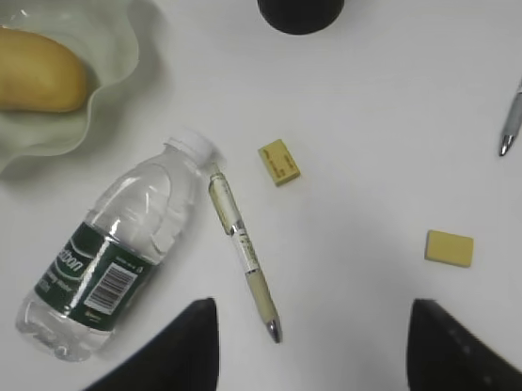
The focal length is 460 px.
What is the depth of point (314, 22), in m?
0.39
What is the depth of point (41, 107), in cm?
36.5
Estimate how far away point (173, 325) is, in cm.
10.1
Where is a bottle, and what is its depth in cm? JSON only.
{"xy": [70, 312], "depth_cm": 29.5}
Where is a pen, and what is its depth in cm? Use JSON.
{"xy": [220, 192], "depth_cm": 36.0}
